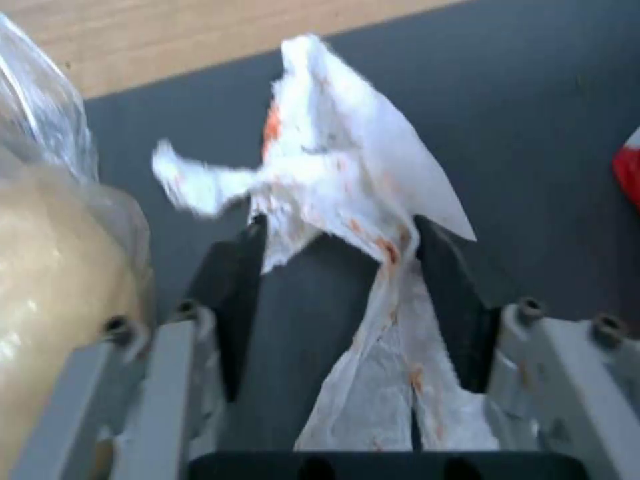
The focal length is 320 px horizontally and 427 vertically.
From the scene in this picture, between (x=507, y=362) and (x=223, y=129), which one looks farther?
(x=223, y=129)

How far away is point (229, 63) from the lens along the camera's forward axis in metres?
0.176

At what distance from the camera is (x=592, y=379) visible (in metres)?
0.062

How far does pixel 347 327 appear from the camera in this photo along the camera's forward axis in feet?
0.429

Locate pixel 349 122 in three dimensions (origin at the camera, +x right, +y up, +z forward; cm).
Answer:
(1.2, 3.7, 14.2)

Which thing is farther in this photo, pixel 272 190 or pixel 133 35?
pixel 133 35

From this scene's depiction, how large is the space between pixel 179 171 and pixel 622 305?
19.0cm

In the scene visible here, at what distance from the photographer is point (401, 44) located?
185 millimetres

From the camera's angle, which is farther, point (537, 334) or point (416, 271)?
point (416, 271)

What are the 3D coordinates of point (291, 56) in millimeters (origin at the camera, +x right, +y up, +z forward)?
(-15, 68, 164)

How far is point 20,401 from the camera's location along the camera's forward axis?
7.7 centimetres

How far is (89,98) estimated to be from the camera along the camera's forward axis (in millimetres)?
165

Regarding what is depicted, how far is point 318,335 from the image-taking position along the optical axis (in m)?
0.129

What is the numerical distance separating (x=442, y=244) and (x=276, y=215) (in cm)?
6.5

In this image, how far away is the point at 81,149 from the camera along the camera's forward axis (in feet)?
0.491

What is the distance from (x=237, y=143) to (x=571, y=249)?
0.153 metres

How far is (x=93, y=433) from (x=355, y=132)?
0.116m
